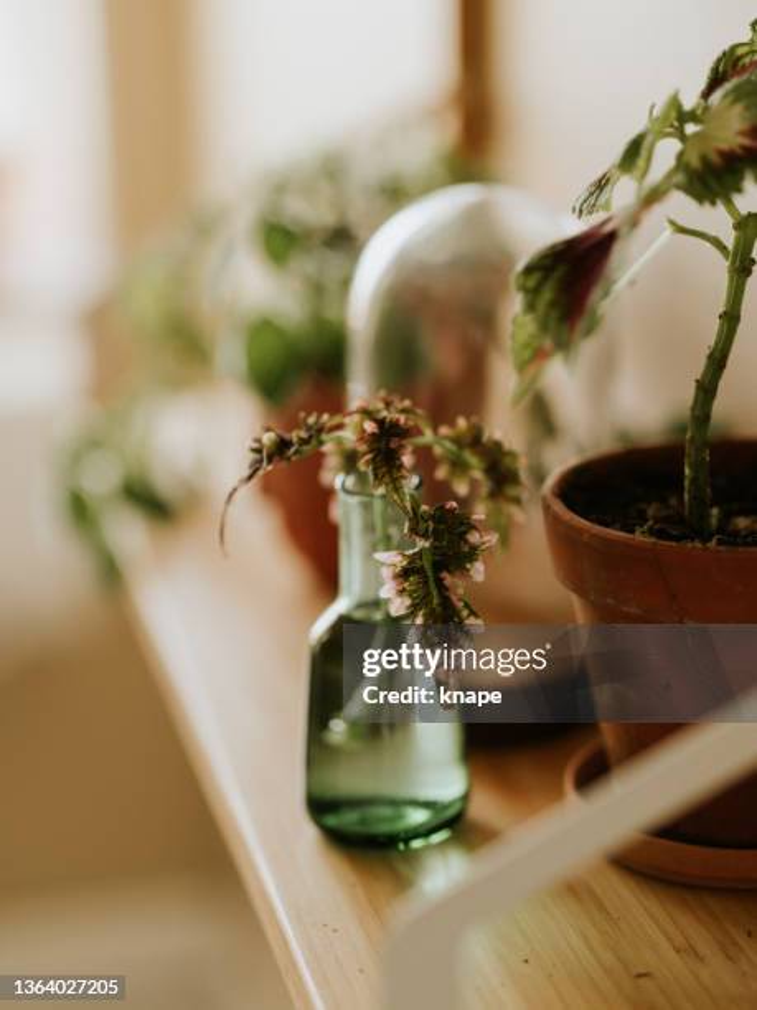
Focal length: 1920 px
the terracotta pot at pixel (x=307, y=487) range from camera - 1012 mm
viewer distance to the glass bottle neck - 772 mm
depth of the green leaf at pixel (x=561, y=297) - 634 mm
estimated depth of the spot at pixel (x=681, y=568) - 680 mm
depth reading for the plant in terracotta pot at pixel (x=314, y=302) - 1066 mm
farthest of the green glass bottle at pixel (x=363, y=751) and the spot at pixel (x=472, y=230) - the spot at pixel (x=472, y=230)
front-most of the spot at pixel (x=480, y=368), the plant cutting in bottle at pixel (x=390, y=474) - the plant cutting in bottle at pixel (x=390, y=474)
